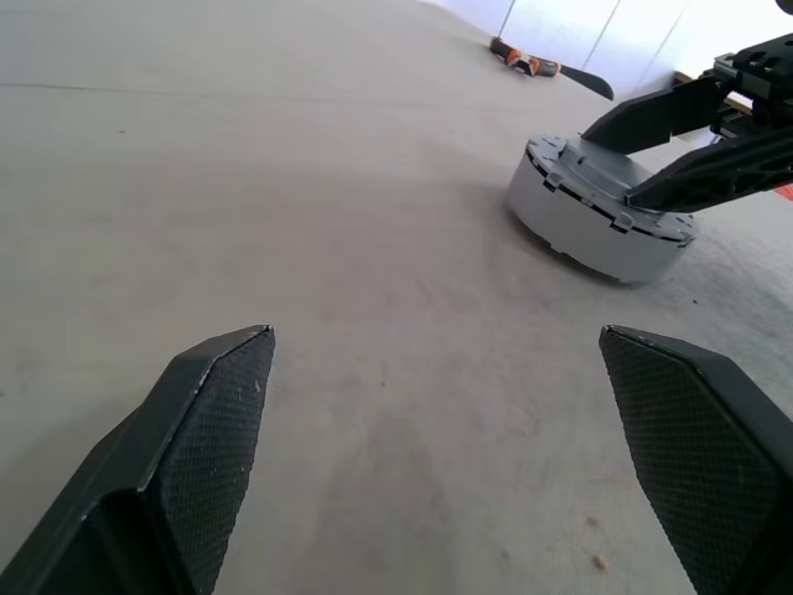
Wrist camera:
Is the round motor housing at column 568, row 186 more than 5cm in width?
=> yes
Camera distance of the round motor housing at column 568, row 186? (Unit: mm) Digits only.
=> 219
